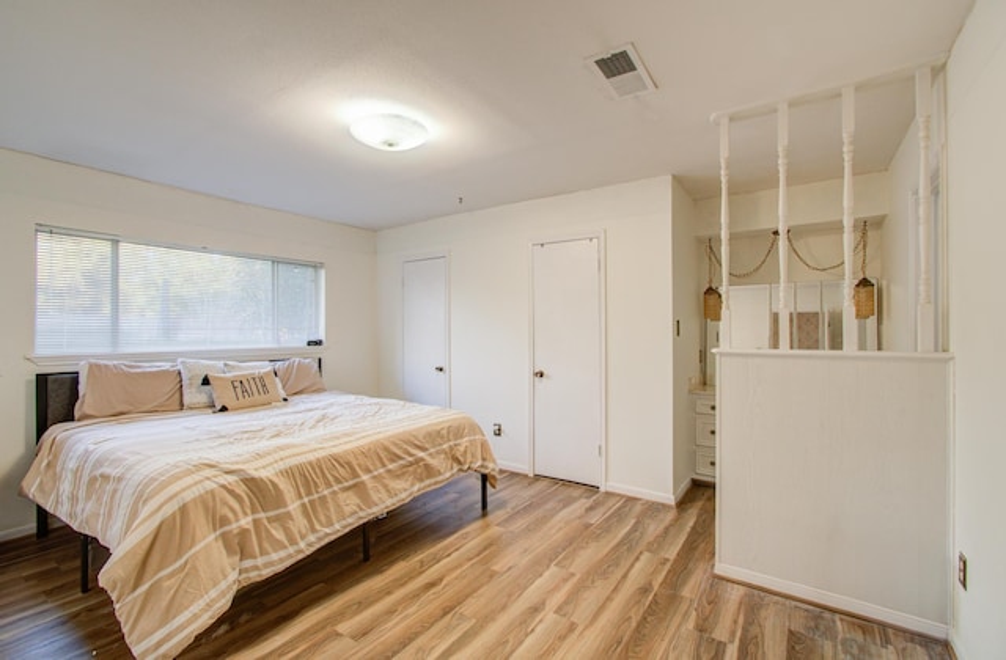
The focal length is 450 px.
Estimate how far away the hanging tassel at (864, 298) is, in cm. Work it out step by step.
Edge pixels: (864, 277), (864, 319)
Real size ≈ 30.9 cm
Size in pixels = 319 - 277 = 42 px
Distance from the camera = focal length * real size / size in pixels = 450 * 30.9 / 42 = 331.1 cm
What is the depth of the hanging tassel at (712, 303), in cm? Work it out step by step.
Edge pixels: (712, 286), (712, 321)
Real size ≈ 31.7 cm
Size in pixels = 321 - 286 = 35 px
Distance from the camera = focal length * real size / size in pixels = 450 * 31.7 / 35 = 407.6 cm
